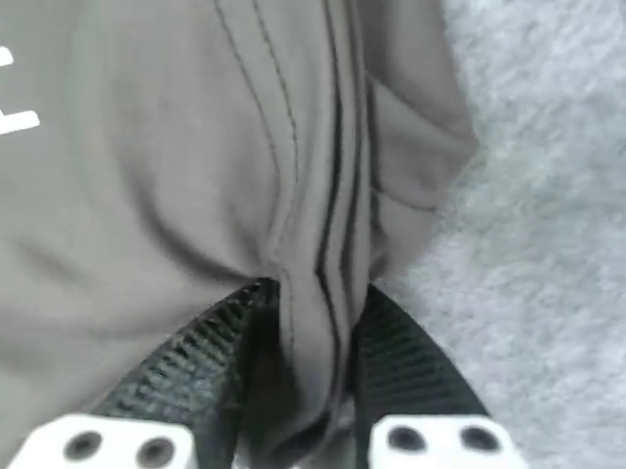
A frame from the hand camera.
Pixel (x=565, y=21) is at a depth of 87 millimetres.
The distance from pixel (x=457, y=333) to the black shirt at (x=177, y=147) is 90 millimetres.
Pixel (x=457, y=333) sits 125 millimetres from the camera.
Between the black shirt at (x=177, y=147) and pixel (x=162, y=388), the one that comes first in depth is pixel (x=162, y=388).
